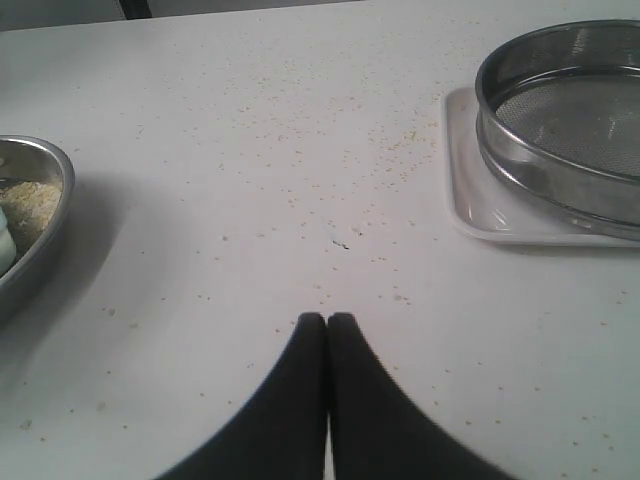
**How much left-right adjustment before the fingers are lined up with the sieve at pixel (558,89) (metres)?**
0.196 metres right.

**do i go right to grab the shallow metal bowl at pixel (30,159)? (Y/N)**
N.

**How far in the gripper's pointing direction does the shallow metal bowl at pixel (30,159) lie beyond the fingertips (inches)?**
~11.2 inches.

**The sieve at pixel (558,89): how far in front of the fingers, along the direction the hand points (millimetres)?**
~321 millimetres.

